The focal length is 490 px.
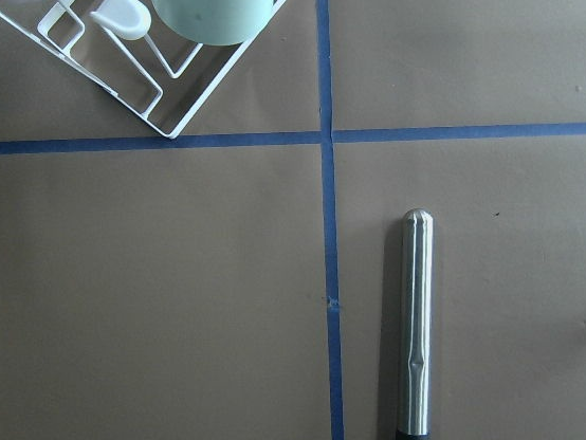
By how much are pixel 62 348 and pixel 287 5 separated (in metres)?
0.32

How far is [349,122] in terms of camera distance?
39.1 cm

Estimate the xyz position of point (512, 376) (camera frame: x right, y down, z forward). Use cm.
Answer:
(17.9, 12.7, 40.0)

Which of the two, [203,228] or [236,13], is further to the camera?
[203,228]

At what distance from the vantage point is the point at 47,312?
1.274 ft

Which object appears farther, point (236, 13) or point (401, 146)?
point (401, 146)

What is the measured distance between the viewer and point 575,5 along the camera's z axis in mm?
393

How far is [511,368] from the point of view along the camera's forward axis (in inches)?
15.75

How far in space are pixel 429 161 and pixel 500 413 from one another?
213 millimetres

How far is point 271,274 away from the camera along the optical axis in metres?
0.39

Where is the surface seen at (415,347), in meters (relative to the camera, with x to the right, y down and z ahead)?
(0.095, 0.099, 0.381)

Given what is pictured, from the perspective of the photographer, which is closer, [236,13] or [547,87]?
[236,13]

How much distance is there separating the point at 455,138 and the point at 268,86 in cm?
15.6

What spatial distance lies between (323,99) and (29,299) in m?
0.28

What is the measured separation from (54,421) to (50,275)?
0.380 ft

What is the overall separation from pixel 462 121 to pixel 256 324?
232mm

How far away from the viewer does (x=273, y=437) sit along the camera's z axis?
15.60 inches

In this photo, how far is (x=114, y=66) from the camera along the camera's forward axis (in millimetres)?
383

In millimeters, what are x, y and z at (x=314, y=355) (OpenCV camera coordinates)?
(17, 109, 395)

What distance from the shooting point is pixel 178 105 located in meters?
0.39

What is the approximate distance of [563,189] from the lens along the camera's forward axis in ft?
1.30
